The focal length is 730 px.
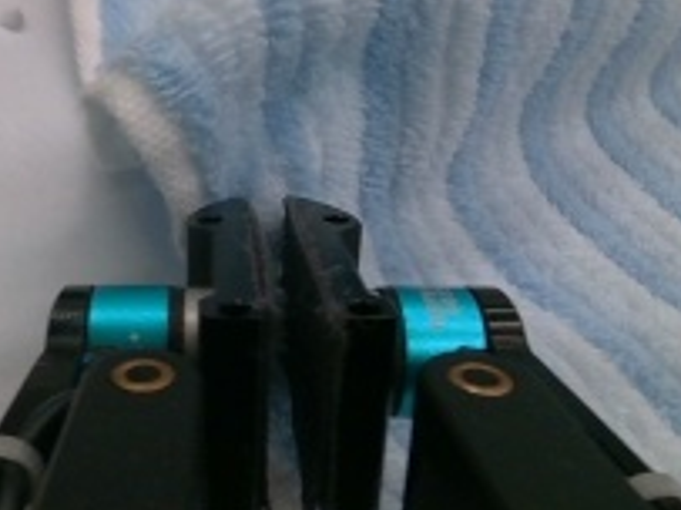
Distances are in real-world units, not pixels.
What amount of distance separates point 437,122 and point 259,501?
0.073 m

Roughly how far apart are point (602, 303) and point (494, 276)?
0.052 feet

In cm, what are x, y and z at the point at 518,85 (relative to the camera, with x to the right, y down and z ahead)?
(3.1, -3.0, 13.6)

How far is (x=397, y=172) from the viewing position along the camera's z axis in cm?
12.6

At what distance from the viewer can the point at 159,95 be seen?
0.095 meters

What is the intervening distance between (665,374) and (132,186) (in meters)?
0.091

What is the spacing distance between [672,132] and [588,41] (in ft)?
0.095

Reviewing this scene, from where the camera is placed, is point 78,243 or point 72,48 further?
point 72,48

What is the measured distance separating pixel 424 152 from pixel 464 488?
2.84 inches

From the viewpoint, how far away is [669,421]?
0.358 ft

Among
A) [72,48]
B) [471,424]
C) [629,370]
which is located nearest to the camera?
[471,424]

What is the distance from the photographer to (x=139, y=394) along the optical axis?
0.066m

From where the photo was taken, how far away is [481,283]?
11.9 cm

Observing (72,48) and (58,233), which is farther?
(72,48)

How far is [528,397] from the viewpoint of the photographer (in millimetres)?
73

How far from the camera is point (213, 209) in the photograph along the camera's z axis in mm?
95

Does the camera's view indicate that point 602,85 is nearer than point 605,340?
No

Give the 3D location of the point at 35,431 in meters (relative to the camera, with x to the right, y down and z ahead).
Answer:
(-0.029, 0.017, 0.066)

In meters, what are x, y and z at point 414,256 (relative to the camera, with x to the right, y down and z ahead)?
(0.011, 0.000, 0.119)

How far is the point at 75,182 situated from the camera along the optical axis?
0.124m

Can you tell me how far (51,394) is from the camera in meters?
0.071

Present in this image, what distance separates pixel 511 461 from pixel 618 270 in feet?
0.231

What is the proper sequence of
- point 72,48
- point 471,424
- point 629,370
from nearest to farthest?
point 471,424, point 629,370, point 72,48
